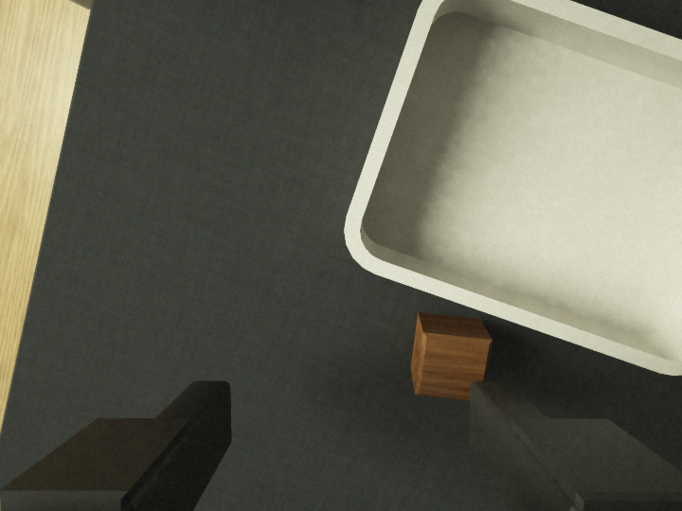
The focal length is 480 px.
Prompt: In the eye-in-hand camera, how far vertically is the tray at <534, 173> from the gripper's approach line?
Response: 80mm up

Prompt: In the eye-in-hand camera, how far vertically is the cube at <449, 355> from the gripper's approach line?
Response: 18mm up

Prompt: In the eye-in-hand camera, how far vertically is the surface at <332, 41> from the gripper's approach line?
Response: 125mm up

Prompt: In the eye-in-hand camera, how far vertically is the surface at <293, 108> from the gripper's approach line?
Response: 104mm up

Prompt: how far forward must the claw go to be level with the tray at <534, 173>
Response: 12mm

Prompt: Where does the cube at <449, 355> sit laterally compared with the fingertips?
Response: 34mm right

Prompt: With respect to the gripper, is the surface at <293, 108> located on the left or on the right?
Response: left

